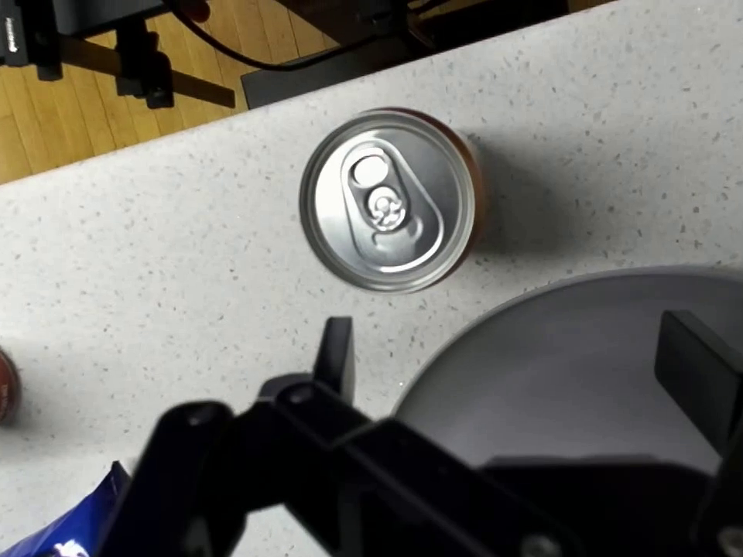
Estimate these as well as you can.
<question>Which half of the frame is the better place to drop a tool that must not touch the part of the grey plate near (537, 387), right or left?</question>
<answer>left</answer>
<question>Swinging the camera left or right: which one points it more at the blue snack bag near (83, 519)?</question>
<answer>left</answer>
